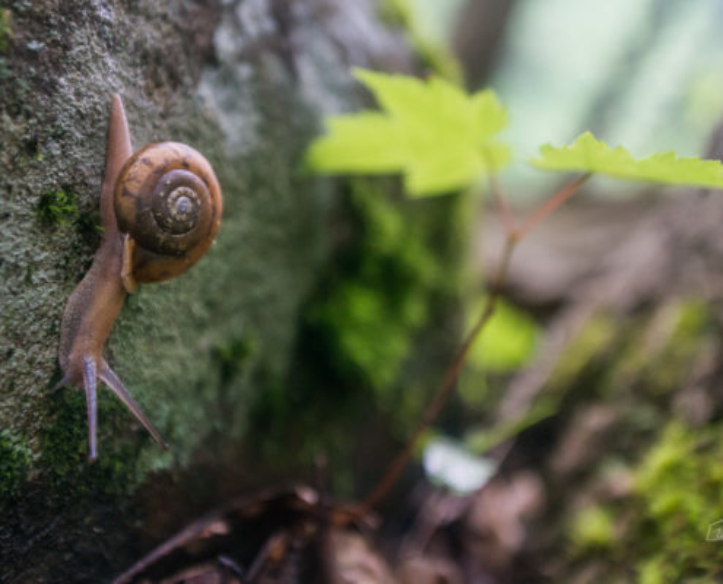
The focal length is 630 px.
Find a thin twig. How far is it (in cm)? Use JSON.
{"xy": [469, 337], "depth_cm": 11.5}
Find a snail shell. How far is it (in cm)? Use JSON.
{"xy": [165, 210], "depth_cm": 8.9}
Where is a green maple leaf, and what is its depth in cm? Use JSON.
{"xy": [415, 135], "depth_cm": 11.8}
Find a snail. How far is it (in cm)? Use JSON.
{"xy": [135, 251], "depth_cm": 9.2}
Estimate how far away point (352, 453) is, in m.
0.148
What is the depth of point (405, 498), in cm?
15.7
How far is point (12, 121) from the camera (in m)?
0.080
